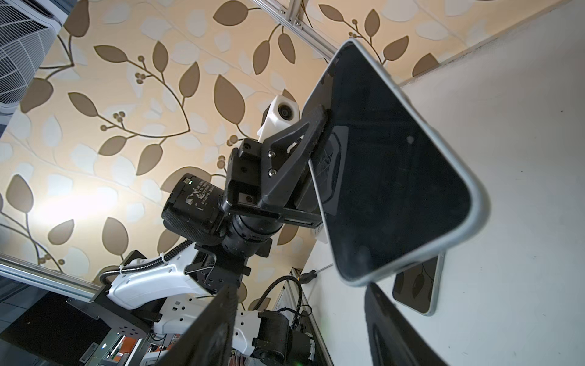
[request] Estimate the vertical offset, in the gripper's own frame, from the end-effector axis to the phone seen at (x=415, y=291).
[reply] 20.8 centimetres down
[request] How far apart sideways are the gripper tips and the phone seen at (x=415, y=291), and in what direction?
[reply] 18.4 centimetres right
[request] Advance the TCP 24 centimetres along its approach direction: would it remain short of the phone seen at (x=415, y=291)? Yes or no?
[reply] no
